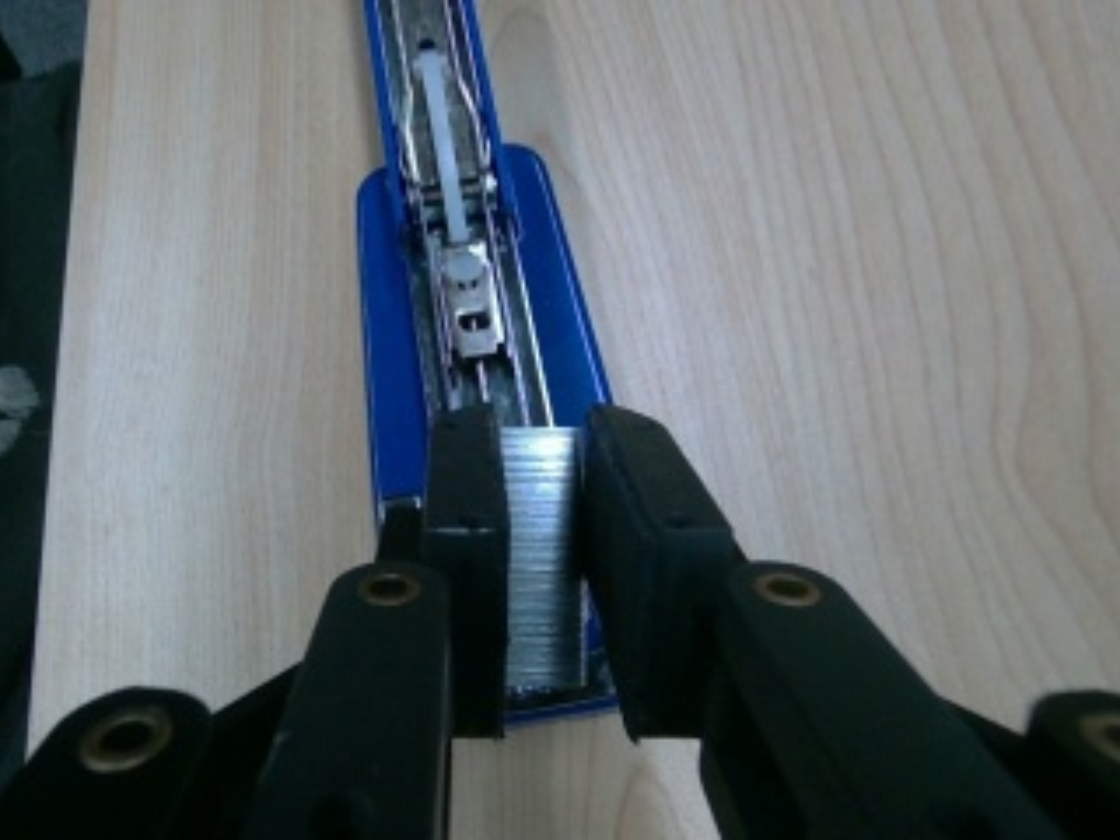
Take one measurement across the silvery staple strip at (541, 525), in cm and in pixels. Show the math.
Real size ≈ 3.3 cm
Opposite edges: (539, 427), (547, 690)
Size in pixels = √((547 − 539)² + (690 − 427)²) = 263 px
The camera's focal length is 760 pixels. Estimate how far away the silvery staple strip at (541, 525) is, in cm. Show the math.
Distance = focal length × real size ÷ size in pixels = 760 × 3.3 ÷ 263 = 9.5 cm
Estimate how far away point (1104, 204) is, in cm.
18.3
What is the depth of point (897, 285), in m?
0.181
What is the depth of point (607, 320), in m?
0.185
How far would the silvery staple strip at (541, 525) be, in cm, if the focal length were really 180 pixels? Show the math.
Distance = focal length × real size ÷ size in pixels = 180 × 3.3 ÷ 263 = 2.3 cm
